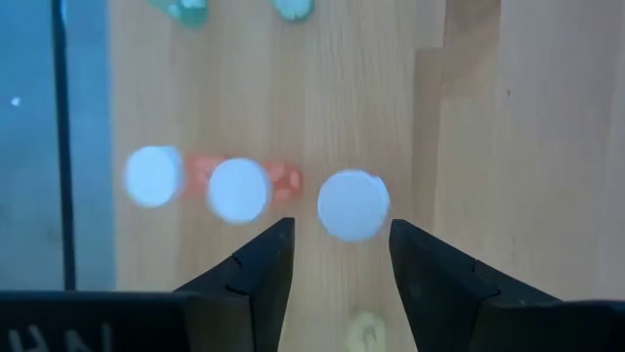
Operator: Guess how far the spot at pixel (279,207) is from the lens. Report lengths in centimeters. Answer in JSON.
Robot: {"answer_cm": 18.9}
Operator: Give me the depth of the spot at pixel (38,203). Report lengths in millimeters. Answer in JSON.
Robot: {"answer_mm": 1263}
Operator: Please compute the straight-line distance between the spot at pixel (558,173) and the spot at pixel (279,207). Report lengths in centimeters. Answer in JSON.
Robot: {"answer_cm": 25.8}
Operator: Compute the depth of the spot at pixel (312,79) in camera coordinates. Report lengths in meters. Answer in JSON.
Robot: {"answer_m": 0.184}
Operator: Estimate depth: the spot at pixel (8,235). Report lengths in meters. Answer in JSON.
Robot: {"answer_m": 1.289}
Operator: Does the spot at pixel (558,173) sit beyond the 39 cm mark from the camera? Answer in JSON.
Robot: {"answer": false}
